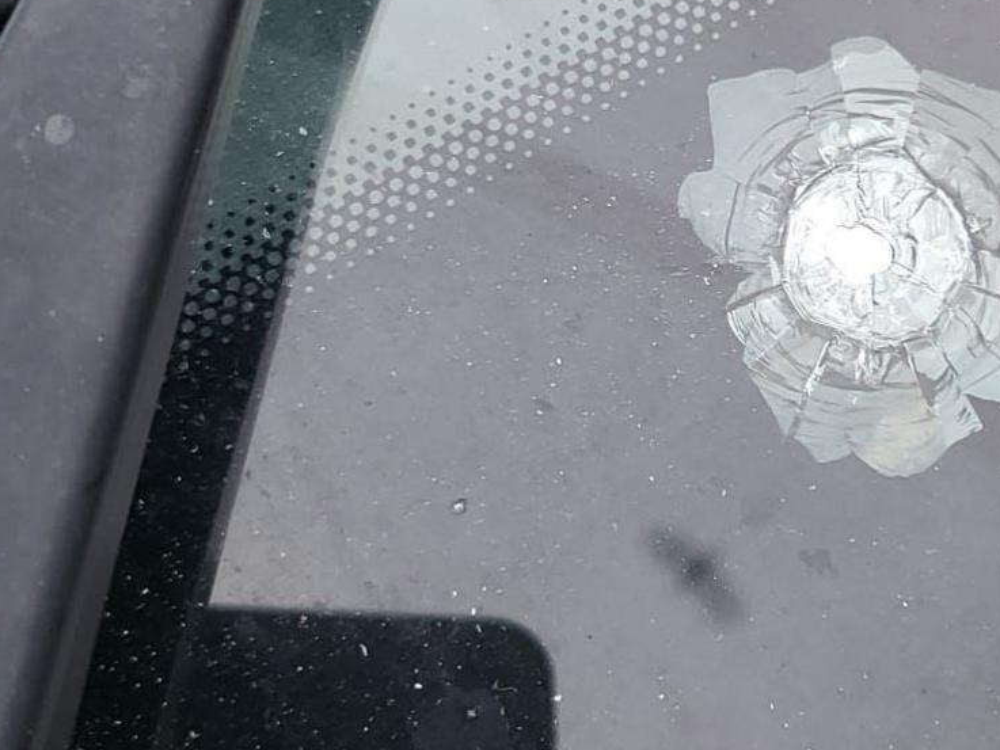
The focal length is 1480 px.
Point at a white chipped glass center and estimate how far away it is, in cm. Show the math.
Pixel: (874, 250)
Edge pixels: (873, 343), (877, 152)
Size in pixels = √((877 − 873)² + (343 − 152)²) = 191 px
Physical size ≈ 1.6 cm
Depth = focal length × physical size / size in pixels = 1480 × 1.6 / 191 = 12.4 cm
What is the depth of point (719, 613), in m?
0.117
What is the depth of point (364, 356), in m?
0.118
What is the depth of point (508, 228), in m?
0.121
